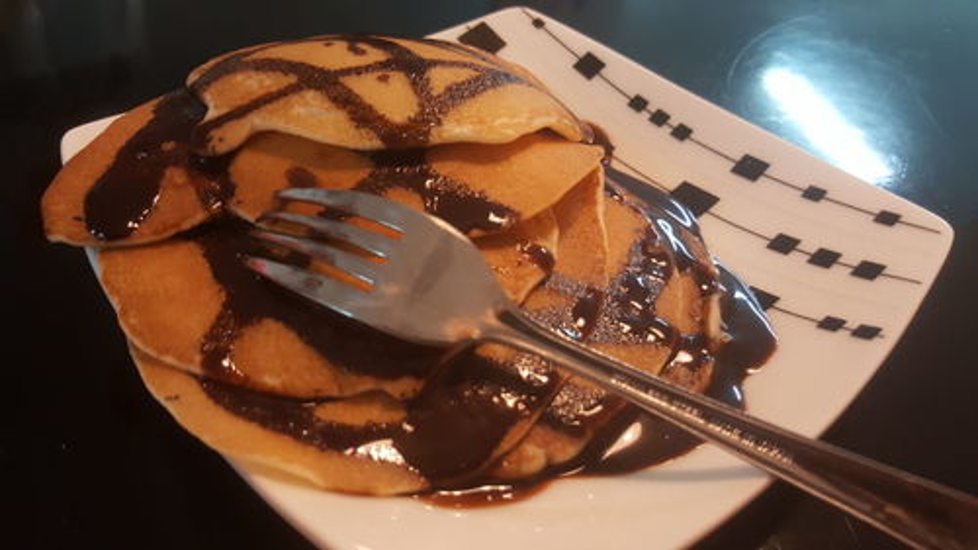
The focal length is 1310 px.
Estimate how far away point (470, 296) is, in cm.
36.0
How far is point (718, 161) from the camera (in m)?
0.468
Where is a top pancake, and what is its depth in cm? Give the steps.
Pixel: (372, 94)
Edge pixels: (188, 83), (572, 114)
Apparent span = sqrt((572 - 188)^2 + (114 - 83)^2) = 385 px
True span: about 11.5 cm
Distance = focal length * true span / apparent span = 1310 * 11.5 / 385 = 39.1 cm
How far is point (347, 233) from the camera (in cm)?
36.7
